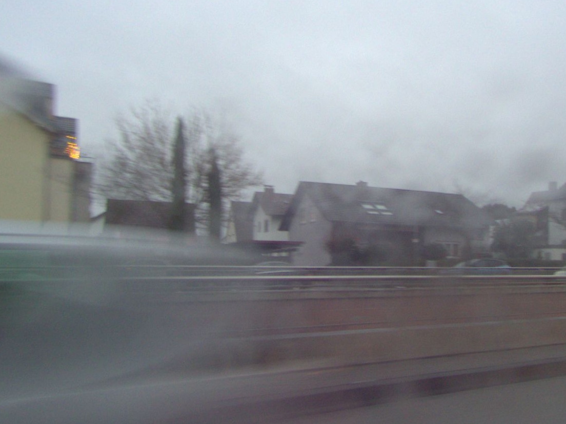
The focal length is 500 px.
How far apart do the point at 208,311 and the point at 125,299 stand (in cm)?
72

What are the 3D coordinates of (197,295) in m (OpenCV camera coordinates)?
(-0.43, 0.41, 2.58)

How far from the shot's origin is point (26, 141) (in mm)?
21423

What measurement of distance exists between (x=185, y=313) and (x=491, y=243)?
143 ft

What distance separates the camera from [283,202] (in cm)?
5763

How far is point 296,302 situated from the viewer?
2.17 metres

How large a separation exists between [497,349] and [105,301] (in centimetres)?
633

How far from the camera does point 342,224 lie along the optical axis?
120 ft

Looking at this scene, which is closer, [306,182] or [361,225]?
[361,225]

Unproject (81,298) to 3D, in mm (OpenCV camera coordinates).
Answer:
(-672, 282, 1740)

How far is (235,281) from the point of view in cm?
212

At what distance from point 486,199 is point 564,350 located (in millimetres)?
13684

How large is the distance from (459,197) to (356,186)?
25950 mm

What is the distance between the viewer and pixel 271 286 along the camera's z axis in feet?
7.91

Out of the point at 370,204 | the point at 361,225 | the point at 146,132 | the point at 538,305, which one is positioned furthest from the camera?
the point at 370,204

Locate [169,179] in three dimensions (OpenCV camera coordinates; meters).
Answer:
(-5.51, -1.52, 25.66)

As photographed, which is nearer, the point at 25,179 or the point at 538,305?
the point at 538,305

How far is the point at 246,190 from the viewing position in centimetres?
2869

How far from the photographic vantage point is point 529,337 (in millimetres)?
7161

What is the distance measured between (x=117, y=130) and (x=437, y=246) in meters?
25.5

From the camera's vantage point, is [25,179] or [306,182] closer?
[25,179]

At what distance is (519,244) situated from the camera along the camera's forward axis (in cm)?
4097

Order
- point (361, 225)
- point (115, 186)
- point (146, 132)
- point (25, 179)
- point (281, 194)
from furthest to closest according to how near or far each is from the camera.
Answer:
point (281, 194) → point (361, 225) → point (146, 132) → point (25, 179) → point (115, 186)
